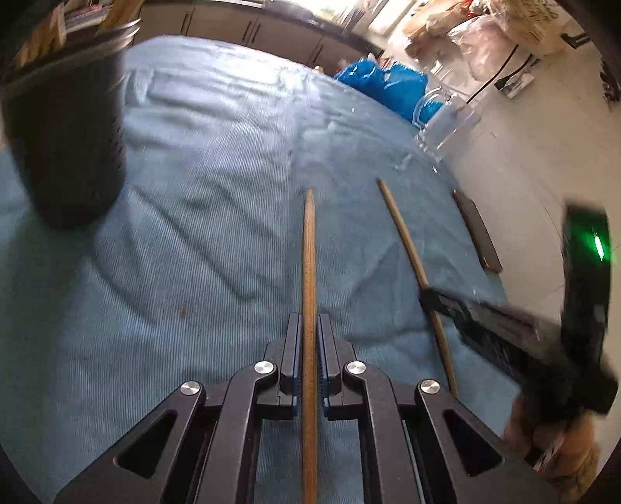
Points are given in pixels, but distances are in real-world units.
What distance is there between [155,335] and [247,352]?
0.05 meters

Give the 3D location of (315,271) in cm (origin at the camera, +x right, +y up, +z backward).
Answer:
(0.5, -0.8, -15.2)

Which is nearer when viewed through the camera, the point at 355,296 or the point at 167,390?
the point at 167,390

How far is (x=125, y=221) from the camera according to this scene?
10.6 cm

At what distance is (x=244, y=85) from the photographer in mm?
234

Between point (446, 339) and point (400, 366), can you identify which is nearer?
point (400, 366)

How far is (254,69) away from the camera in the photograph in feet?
0.90

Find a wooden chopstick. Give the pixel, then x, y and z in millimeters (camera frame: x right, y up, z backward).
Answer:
[309,252], at (1, 4, -154)

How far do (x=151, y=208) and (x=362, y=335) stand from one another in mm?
153

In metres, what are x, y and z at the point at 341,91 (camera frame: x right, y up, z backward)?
(0.065, 0.326, -0.376)

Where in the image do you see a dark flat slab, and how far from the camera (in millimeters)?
(477, 232), 333 millimeters

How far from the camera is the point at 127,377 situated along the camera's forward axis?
0.246ft

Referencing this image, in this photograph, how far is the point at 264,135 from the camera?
0.20 meters

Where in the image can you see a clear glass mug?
(446, 124)

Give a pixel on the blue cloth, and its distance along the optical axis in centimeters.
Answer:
(193, 240), 12.3 centimeters

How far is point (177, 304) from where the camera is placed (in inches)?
4.09

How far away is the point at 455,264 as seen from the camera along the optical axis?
251mm

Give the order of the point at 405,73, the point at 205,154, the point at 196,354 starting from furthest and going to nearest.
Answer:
the point at 405,73
the point at 205,154
the point at 196,354

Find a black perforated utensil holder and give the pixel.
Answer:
[65, 147]

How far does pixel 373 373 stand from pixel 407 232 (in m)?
0.18

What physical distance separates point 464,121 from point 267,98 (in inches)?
15.42

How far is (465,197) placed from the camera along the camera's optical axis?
0.38 m
